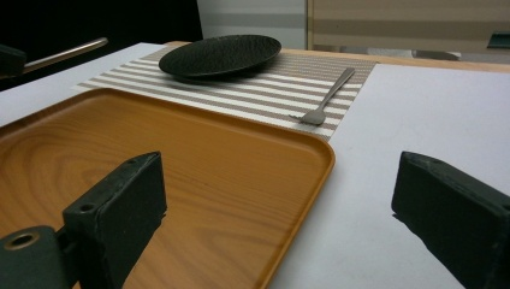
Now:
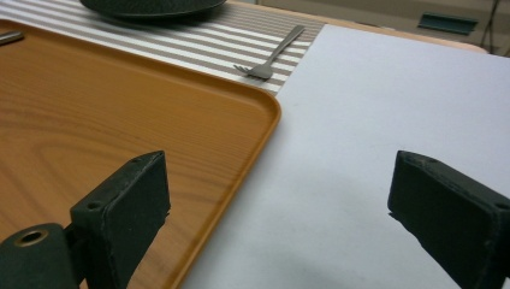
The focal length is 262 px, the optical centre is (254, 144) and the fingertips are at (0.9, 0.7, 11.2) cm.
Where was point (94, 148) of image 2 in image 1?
[172, 194]
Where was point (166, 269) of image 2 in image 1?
out of view
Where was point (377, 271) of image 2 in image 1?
out of view
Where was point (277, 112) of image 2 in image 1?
[331, 157]
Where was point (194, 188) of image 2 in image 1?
[256, 232]
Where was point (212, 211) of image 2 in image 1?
[273, 254]
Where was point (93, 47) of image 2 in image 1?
[169, 105]
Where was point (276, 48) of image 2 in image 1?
[327, 93]
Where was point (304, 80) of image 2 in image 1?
[357, 122]
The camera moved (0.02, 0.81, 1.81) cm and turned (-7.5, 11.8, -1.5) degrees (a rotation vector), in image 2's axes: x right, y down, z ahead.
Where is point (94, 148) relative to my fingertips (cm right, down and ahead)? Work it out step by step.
Match in image 1: (172, 194)
Lens distortion: small
Corrected for the turn = (172, 194) rotated by (7.5, -11.8, 1.5) degrees = (109, 159)
Parallax in x = 109 − 94 = 15 px
Pixels from centre = 109 − 254 = -145 px
Depth = (focal length × move right − pixels from centre × move ahead) / parallax = (262 × 0.02 − (-145) × 1.81) / 15 = (5.24 − (-262.45)) / 15 = 267.69 / 15 = 17.8 cm
Right of the camera = (x − centre x) × depth / focal length = (94 − 254) × 17.8 / 262 = -10.9 cm
Down from the camera = (y − centre y) × depth / focal length = (148 − 144) × 17.8 / 262 = 0.3 cm
Offset = (right, down, depth) − fingertips = (-10.9, 0.3, 17.8) − (0.9, 0.7, 11.2) = (-11.8, -0.4, 6.6) cm
If I closed now, would that point be between the fingertips? no
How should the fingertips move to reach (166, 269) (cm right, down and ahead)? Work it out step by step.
Match in image 1: out of view, so can't triangulate
Depth by eye ≈ 12.1 cm
Right of the camera = (x − centre x) × depth / focal length = (166 − 254) × 12.1 / 262 = -4.1 cm
Down from the camera = (y − centre y) × depth / focal length = (269 − 144) × 12.1 / 262 = 5.8 cm
Offset = (right, down, depth) − fingertips = (-4.1, 5.8, 12.1) − (0.9, 0.7, 11.2) = (-5.0, 5.1, 0.9) cm
If I closed now, would that point be between the fingertips? no
